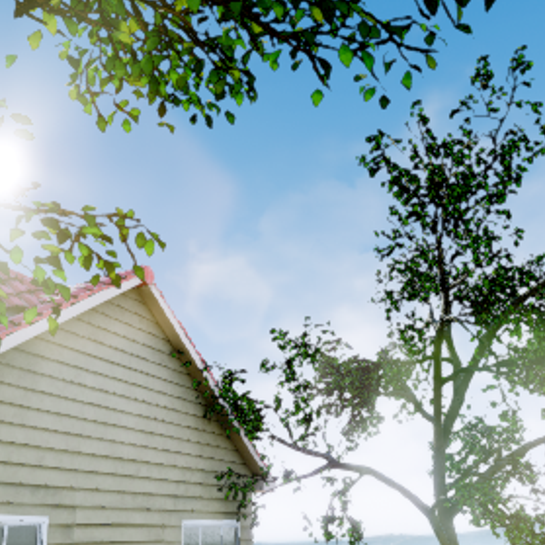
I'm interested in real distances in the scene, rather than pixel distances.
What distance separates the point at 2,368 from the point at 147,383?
9.61 feet

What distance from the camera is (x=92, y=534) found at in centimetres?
872

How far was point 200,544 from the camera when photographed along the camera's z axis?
1089 centimetres

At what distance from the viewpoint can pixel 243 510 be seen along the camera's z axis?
1234 cm

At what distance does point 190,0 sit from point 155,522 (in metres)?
8.31

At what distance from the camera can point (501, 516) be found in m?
11.6

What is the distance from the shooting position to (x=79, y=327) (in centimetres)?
953

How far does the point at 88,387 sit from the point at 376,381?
33.0 ft

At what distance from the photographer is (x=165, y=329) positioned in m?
11.3

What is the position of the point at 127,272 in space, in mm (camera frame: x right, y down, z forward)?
(-2437, 69, 10686)

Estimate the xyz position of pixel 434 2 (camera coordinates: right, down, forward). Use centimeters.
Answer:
(112, -181, 448)

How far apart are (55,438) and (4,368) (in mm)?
1235

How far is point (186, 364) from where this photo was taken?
11388 millimetres

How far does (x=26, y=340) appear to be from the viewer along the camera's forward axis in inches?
338

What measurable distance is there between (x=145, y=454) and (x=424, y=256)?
27.9 ft

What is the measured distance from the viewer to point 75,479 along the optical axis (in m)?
8.71

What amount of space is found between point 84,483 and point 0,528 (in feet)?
4.80

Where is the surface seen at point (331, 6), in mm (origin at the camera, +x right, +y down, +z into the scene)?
(376, -1649, 4154)
